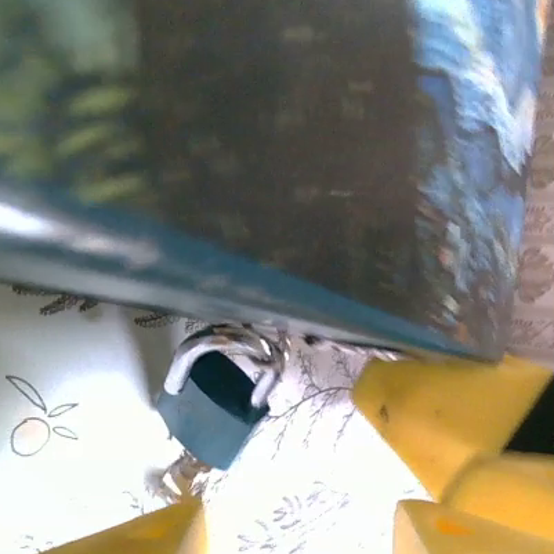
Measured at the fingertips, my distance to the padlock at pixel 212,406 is 1.5 inches.
